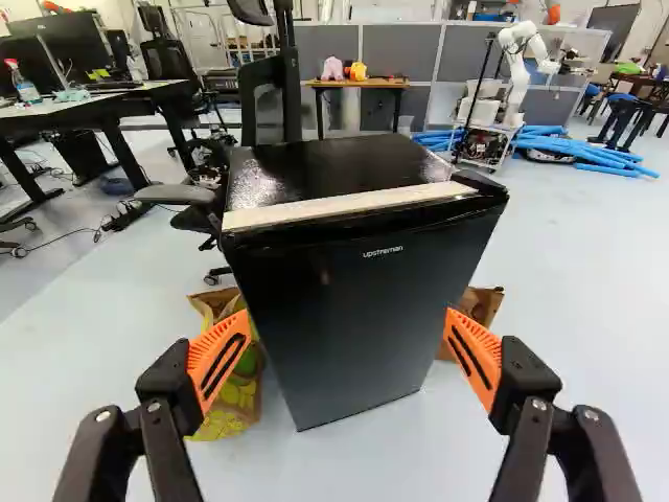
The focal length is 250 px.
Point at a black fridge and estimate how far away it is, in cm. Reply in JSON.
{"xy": [351, 241], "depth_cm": 37.7}
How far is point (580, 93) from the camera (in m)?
2.67
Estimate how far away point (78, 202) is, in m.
2.14
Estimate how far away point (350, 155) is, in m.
0.57
